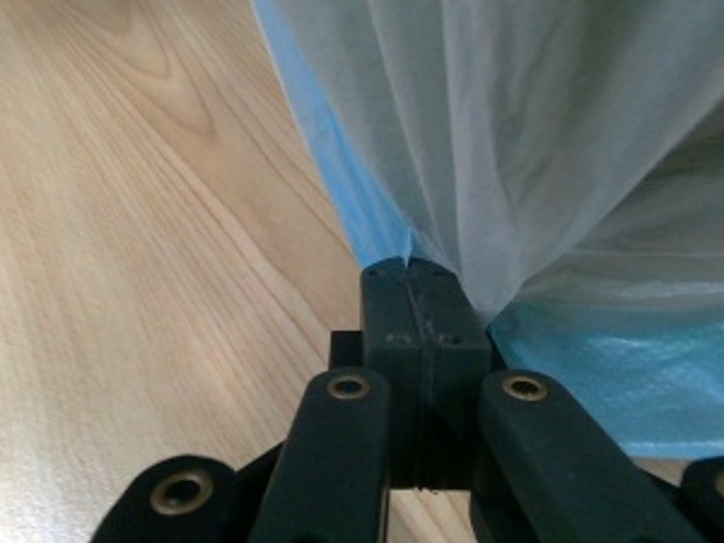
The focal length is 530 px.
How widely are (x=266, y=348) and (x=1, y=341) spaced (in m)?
0.067

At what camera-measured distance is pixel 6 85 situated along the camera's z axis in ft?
0.633

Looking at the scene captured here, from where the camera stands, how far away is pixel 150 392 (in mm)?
120

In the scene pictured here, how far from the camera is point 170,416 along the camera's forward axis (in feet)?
0.383

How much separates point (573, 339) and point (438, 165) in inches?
1.92

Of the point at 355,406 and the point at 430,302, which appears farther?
the point at 430,302

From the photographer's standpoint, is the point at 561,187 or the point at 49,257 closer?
the point at 561,187

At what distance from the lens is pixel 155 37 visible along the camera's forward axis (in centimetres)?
20.7

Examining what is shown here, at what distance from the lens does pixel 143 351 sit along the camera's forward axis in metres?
0.126

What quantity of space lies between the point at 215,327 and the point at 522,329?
2.85 inches

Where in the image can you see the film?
(599, 129)

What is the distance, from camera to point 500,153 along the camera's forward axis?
0.096 meters

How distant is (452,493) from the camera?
0.087 metres

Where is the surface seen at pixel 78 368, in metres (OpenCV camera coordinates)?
(-0.068, 0.023, 0.124)

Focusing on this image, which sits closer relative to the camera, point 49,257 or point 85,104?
point 49,257

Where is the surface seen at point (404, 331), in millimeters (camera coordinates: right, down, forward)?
(7, 9, 82)

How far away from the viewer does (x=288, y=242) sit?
143 millimetres
